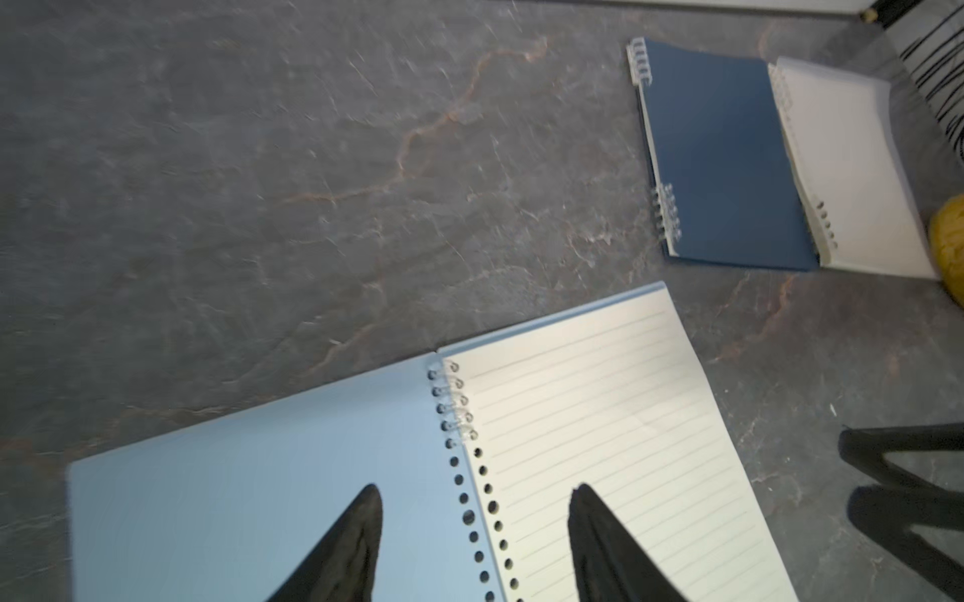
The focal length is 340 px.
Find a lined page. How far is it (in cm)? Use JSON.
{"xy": [594, 406], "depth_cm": 22.2}
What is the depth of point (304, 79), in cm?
23.9
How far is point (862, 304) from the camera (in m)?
0.299
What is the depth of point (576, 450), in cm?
21.2
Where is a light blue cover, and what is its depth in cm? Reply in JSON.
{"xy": [202, 508], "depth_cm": 16.7}
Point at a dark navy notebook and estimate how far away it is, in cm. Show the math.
Position in the image: (721, 172)
Edge pixels: (692, 51), (745, 265)
Size in pixels = √((745 - 692)² + (265 - 51)²) = 220 px
Physical size ≈ 20.9 cm
Depth = focal length · physical size / size in pixels = 340 · 20.9 / 220 = 32.3 cm
